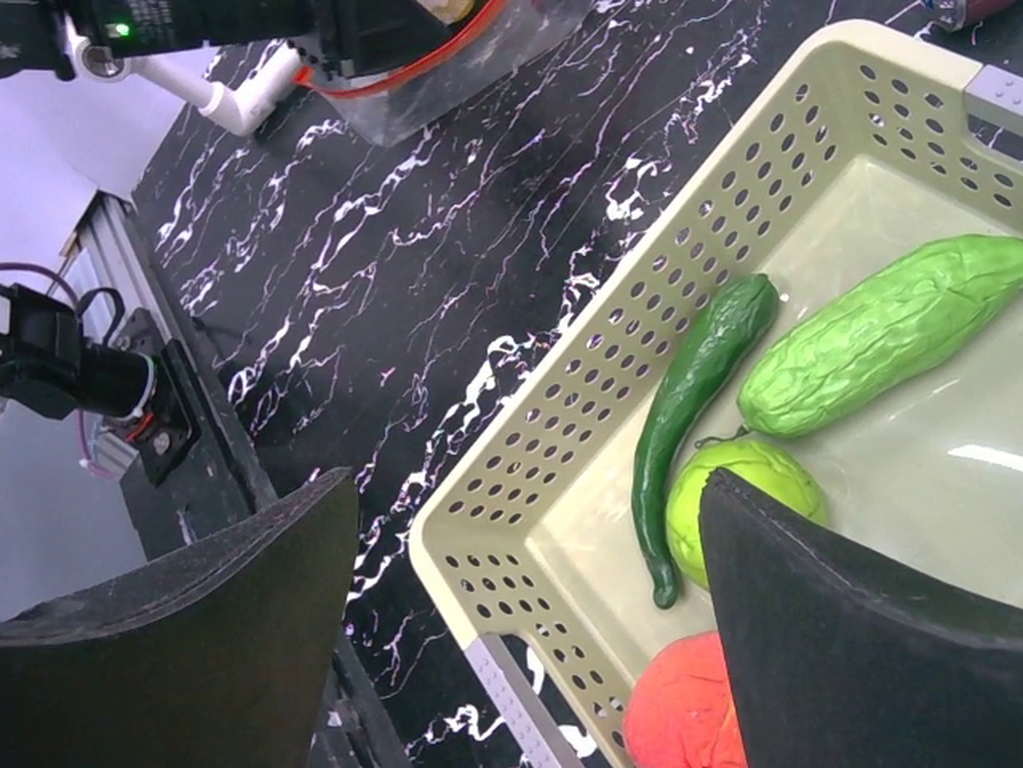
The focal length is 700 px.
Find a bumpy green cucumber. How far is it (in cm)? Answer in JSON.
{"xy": [910, 316], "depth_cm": 26.6}
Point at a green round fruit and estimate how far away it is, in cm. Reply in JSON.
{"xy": [792, 479], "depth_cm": 26.8}
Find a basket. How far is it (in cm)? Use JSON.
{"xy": [1017, 476], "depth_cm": 26.9}
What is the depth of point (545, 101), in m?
0.461
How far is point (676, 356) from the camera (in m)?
0.334
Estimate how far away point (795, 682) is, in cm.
9.4
